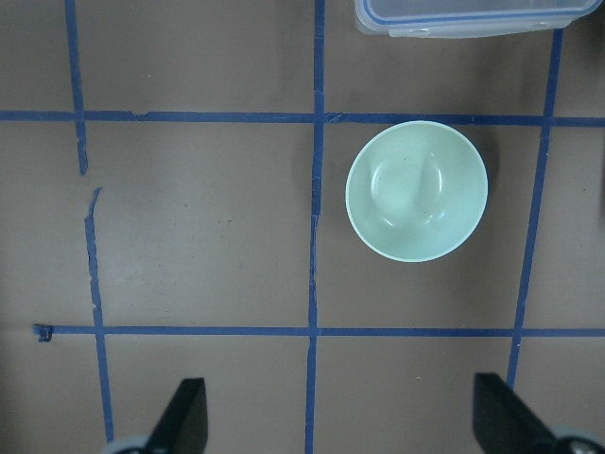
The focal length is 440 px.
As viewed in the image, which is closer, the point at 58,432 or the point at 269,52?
the point at 269,52

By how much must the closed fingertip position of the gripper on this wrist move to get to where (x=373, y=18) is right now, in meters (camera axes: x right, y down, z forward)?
(0.045, -0.228, 0.198)

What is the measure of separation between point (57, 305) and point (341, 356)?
0.332 meters

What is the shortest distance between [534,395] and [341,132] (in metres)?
0.390

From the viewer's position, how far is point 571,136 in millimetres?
458

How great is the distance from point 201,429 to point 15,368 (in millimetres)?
501

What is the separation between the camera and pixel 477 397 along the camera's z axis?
0.462ft

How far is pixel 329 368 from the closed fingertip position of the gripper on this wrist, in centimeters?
37.4

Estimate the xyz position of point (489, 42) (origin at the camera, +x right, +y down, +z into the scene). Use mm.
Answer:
(184, -184, 437)

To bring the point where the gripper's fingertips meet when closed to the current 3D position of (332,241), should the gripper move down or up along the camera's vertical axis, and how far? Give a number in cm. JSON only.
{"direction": "up", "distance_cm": 4.2}

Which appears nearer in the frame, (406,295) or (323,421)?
(406,295)

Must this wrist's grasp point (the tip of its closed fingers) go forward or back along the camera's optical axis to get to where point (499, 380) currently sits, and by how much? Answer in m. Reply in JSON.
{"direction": "back", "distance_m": 0.023}

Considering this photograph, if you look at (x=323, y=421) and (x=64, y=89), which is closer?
(x=64, y=89)

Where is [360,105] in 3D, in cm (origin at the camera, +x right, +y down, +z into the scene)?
(5.7, -12.5, 45.1)

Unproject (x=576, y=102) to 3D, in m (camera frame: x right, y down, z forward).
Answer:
(0.279, -0.128, 0.450)

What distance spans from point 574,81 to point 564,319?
0.859 ft

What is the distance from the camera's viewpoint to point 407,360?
1.692 ft

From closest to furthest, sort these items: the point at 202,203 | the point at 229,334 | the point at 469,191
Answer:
1. the point at 469,191
2. the point at 202,203
3. the point at 229,334

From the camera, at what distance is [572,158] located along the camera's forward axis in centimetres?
46.3

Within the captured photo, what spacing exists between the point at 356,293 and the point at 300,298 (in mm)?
64

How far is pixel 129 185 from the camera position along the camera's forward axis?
46.9 cm

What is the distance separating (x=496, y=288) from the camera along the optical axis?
0.496 meters

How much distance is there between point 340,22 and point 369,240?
0.711 ft

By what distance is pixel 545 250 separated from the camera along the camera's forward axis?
0.486 metres

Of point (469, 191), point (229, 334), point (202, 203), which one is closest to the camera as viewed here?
point (469, 191)

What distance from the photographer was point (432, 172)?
0.459 m

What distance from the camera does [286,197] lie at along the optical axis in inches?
18.58
